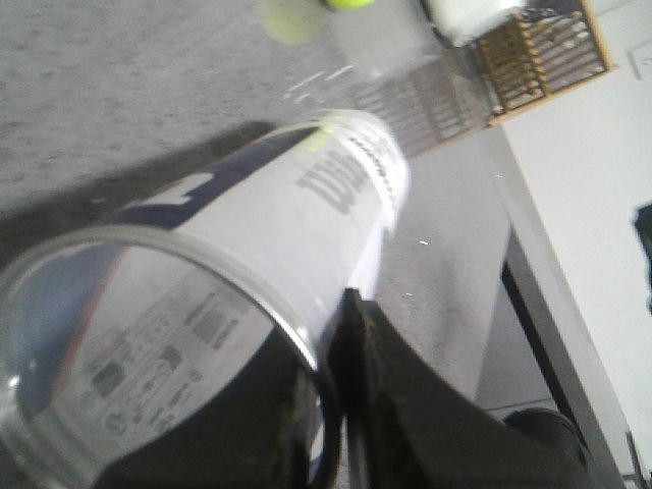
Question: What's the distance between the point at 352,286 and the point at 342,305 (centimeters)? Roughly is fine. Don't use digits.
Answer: One centimetre.

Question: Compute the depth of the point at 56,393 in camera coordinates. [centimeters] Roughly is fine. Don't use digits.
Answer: Thirteen centimetres.

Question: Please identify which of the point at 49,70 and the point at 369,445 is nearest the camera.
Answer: The point at 369,445.

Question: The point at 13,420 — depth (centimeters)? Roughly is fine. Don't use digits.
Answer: Twelve centimetres.

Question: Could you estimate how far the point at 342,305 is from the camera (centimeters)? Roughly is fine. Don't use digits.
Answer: Twelve centimetres.

